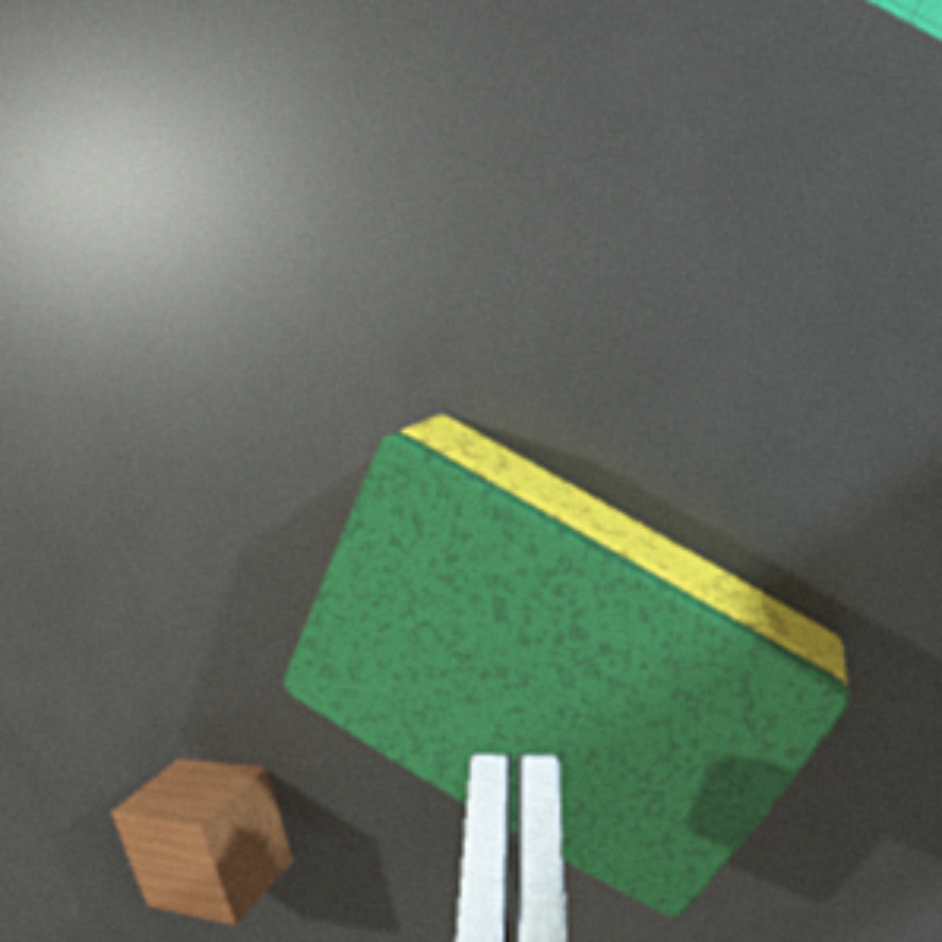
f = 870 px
how far to the block at column 203, row 839 from the fingertips
Give it in centimetres. -> Approx. 10.4 centimeters.
how far do my fingers have to go to hit the sponge at column 564, row 659, each way
Give it in centimetres. -> Right by 0.9 centimeters, then up by 1.1 centimeters, then forward by 2.6 centimeters.
